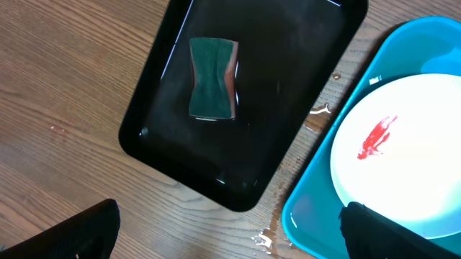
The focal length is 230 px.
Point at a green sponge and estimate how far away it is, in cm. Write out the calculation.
Location: (213, 51)
Opposite edges: (210, 118), (214, 38)
Span in the image = sqrt((214 - 210)^2 + (118 - 38)^2) = 80 px
Physical span: about 8.9 cm
Depth = focal length * physical span / span in the image = 230 * 8.9 / 80 = 25.6 cm
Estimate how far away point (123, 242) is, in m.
0.356
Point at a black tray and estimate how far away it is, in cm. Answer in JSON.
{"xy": [221, 155], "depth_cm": 30.6}
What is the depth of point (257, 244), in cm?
32.4
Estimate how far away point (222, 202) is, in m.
0.285
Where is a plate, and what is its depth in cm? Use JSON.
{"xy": [396, 161], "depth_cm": 27.4}
